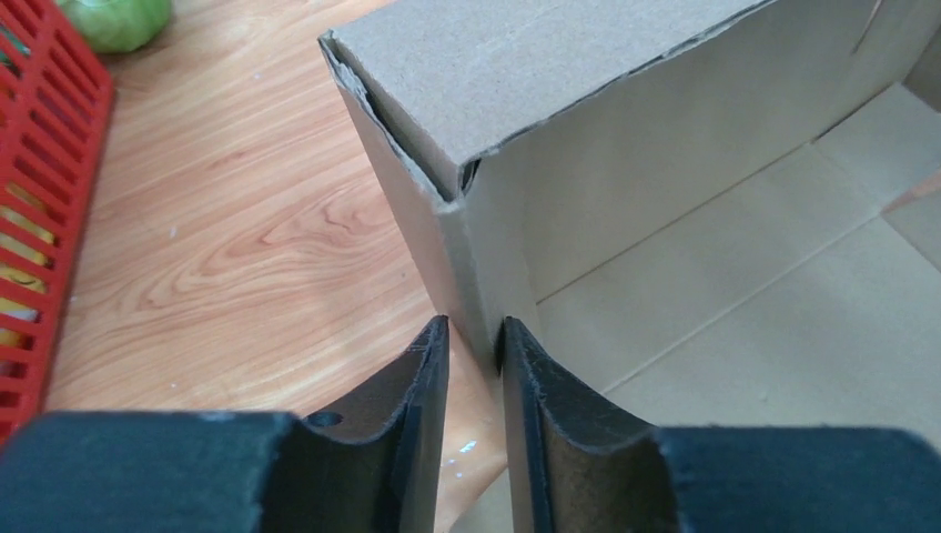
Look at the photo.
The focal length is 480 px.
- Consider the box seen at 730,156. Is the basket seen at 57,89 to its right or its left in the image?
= left
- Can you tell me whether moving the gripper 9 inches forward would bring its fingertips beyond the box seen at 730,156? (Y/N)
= Y
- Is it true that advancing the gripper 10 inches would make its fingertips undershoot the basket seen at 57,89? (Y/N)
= N
